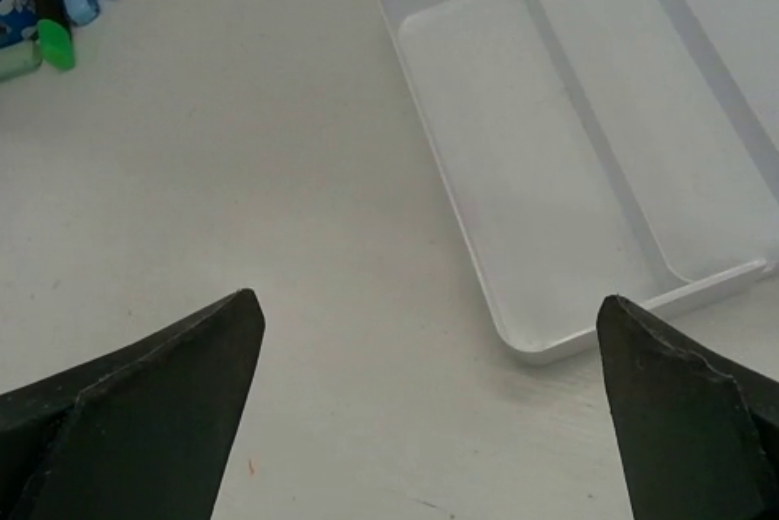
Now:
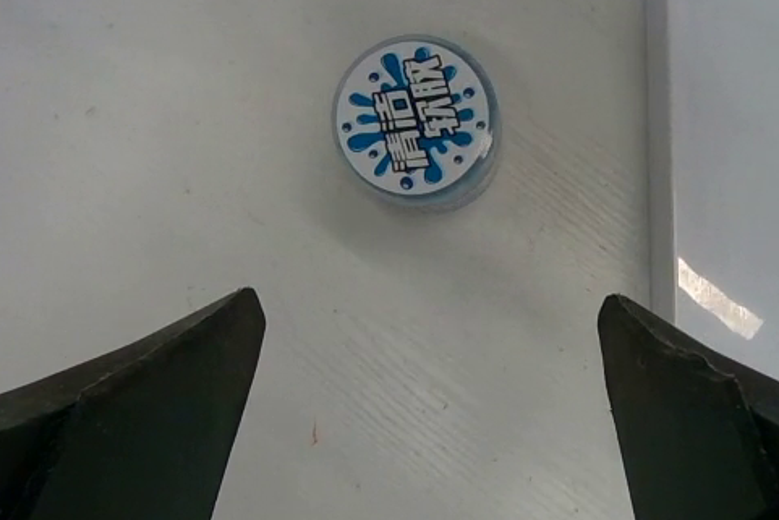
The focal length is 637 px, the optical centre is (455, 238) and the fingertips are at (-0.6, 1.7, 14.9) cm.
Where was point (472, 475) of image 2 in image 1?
[388, 457]
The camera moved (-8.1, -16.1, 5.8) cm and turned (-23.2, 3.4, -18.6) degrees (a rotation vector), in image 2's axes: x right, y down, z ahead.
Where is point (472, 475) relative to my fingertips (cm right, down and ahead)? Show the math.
Same point in image 1: (388, 457)
Lens distortion: small
Corrected for the turn = (388, 457) rotated by (23.2, -3.4, 18.6) degrees = (330, 159)
Parallax in y = 159 - 475 = -316 px
Pixels from centre = 159 - 238 = -79 px
Depth = (focal length * move down - pixels from centre * move ahead) / parallax = (637 * (-16.1) - (-79) * 5.8) / (-316) = (-10255.7 - (-458.2)) / (-316) = -9797.5 / (-316) = 31.0 cm
Right of the camera = (x - centre x) * depth / focal length = (472 - 455) * 31.0 / 637 = 0.8 cm
Down from the camera = (y - centre y) * depth / focal length = (475 - 238) * 31.0 / 637 = 11.5 cm
Offset = (right, down, depth) - fingertips = (0.8, 11.5, 31.0) - (-0.6, 1.7, 14.9) = (1.4, 9.8, 16.1) cm
Between the fingers? no
